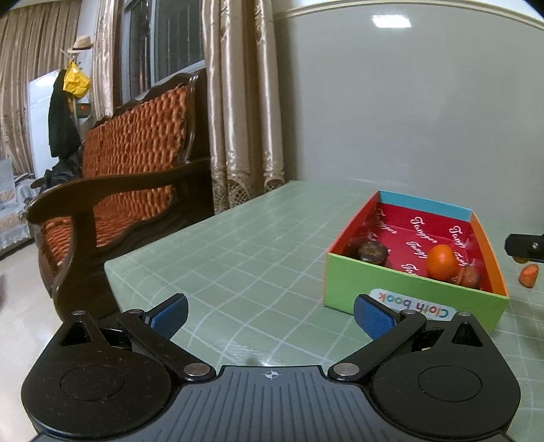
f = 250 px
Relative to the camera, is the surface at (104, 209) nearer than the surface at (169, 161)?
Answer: no
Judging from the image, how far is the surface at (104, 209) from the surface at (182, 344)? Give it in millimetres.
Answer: 1297
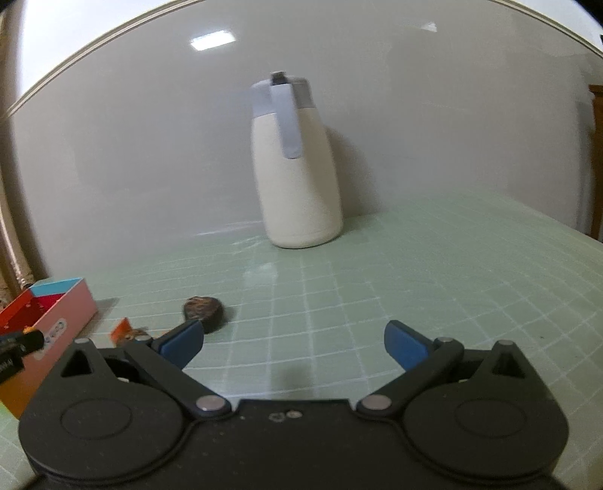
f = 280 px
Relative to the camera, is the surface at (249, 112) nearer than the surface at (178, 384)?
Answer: no
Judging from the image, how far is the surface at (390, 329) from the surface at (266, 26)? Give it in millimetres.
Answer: 576
